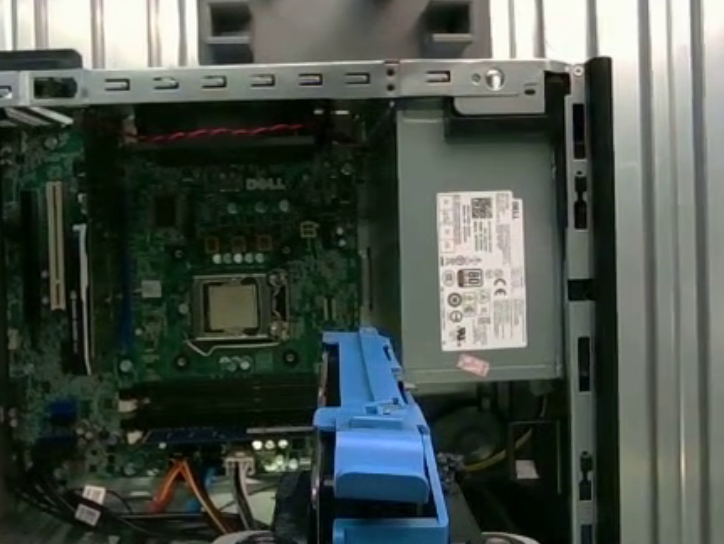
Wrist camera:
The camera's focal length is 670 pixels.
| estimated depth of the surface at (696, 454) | 20.2 inches. |
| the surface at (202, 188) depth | 17.7 inches. |
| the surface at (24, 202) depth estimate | 17.0 inches. |
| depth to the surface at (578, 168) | 12.6 inches. |
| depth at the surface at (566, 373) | 13.0 inches. |
